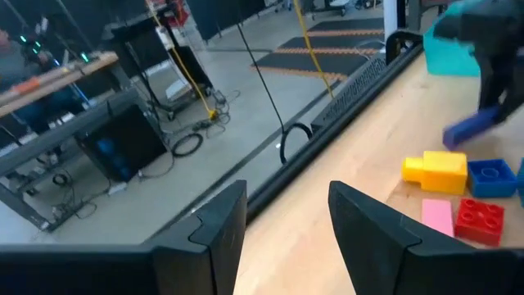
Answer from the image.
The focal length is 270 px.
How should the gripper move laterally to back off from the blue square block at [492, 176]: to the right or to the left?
left

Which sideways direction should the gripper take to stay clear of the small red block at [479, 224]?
left

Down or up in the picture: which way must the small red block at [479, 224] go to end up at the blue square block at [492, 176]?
up

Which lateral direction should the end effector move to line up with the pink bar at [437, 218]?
right

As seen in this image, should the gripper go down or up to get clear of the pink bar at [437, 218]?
up

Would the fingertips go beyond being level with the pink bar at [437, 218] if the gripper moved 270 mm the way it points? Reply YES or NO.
YES

